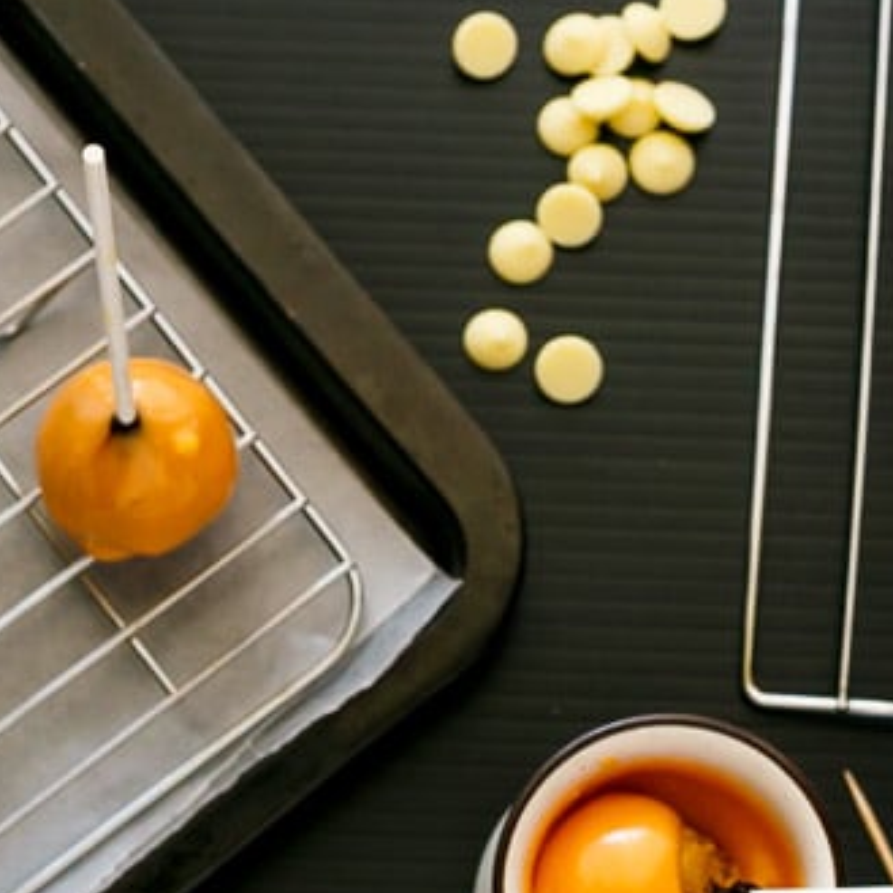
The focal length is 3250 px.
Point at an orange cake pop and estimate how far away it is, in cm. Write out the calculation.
Position in the image: (128, 432)
Endpoints: (90, 145), (150, 552)
Size in pixels = √((150 - 90)² + (552 - 145)²) = 411 px
Physical size ≈ 8.6 cm
Distance from the camera = focal length × physical size / size in pixels = 3250 × 8.6 / 411 = 68.0 cm
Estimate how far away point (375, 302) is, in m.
0.727
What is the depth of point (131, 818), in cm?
70.2
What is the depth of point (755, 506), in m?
0.731
